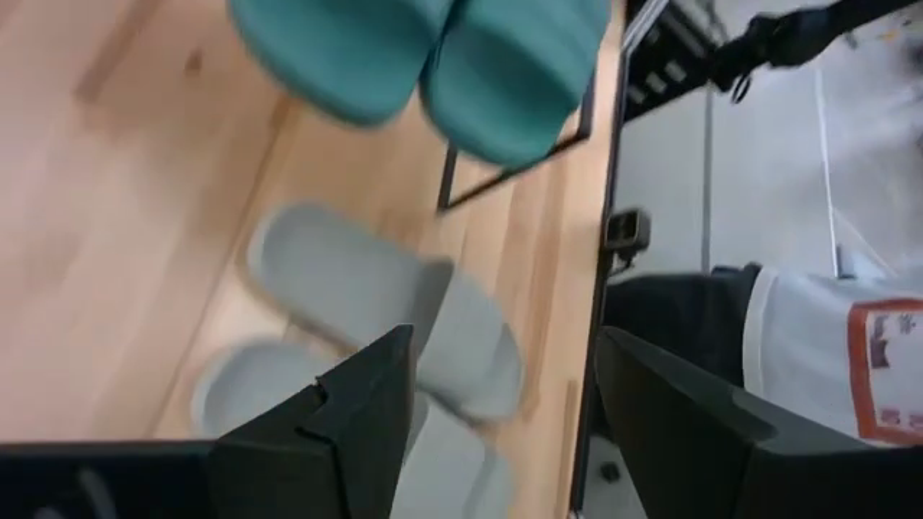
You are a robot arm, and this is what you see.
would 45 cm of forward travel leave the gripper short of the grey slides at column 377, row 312 nope
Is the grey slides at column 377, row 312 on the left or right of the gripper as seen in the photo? The lateral correction needed for the grey slides at column 377, row 312 is to the left.
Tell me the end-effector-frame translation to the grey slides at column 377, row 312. Using the gripper's own axes, the move from the fingertips to the grey slides at column 377, row 312 is 8.0 cm to the left, 10.5 cm down and 23.4 cm forward.
